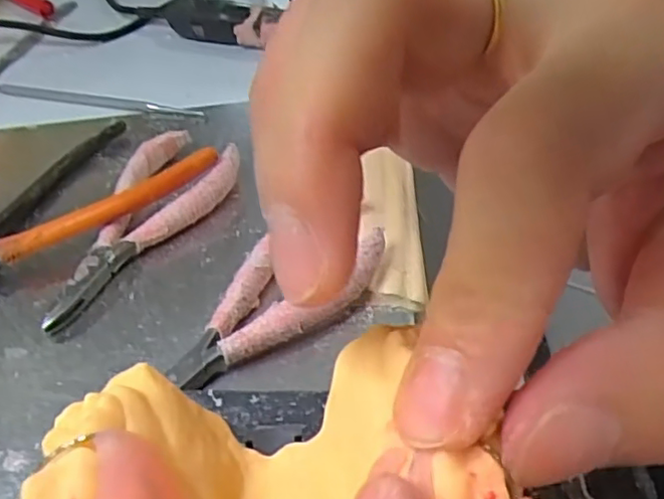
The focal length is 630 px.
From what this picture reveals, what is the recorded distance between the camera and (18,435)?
225 millimetres

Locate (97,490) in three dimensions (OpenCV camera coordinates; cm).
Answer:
(-3.1, 3.2, 8.4)

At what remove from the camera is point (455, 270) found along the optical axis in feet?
0.294

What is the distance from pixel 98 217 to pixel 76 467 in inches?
8.47

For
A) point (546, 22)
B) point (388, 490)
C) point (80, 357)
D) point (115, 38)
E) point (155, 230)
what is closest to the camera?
point (388, 490)

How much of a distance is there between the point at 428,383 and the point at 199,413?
4.0 cm

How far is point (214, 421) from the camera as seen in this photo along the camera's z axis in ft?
0.352

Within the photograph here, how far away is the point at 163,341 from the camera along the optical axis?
0.256 meters

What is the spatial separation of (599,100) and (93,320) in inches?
8.96

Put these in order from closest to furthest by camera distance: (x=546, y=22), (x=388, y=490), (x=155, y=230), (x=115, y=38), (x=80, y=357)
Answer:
(x=388, y=490)
(x=546, y=22)
(x=80, y=357)
(x=155, y=230)
(x=115, y=38)

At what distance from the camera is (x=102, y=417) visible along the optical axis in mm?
93

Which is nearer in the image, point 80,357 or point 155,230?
point 80,357

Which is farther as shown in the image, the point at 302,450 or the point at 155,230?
the point at 155,230

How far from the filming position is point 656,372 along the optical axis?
8.5cm

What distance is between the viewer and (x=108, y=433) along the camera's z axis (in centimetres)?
9.1

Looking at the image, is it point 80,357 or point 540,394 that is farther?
point 80,357

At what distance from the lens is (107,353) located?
0.252m

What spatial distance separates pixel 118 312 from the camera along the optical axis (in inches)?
10.54

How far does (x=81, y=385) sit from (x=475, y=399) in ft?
0.642

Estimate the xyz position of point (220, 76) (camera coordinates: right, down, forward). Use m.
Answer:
(-0.074, -0.115, 0.423)

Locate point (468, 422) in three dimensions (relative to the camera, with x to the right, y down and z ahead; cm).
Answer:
(1.8, 2.3, 8.5)

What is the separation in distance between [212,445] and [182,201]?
206 millimetres
